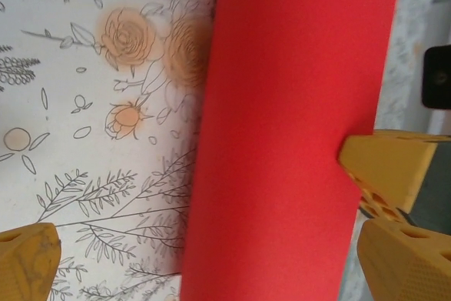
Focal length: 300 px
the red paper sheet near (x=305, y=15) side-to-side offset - Right: 45 millimeters.
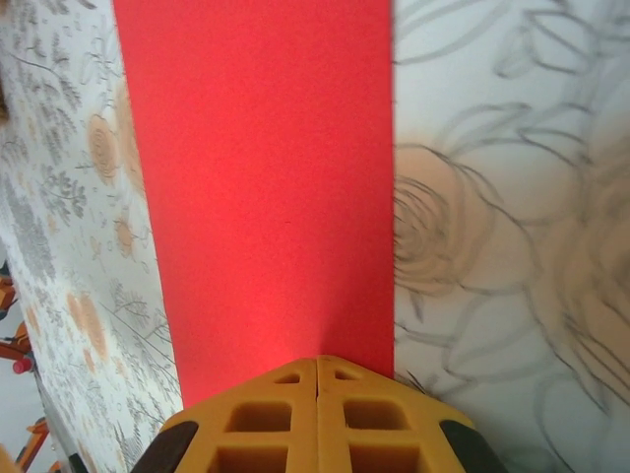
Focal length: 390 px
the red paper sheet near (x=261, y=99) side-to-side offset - Left: 13 millimeters.
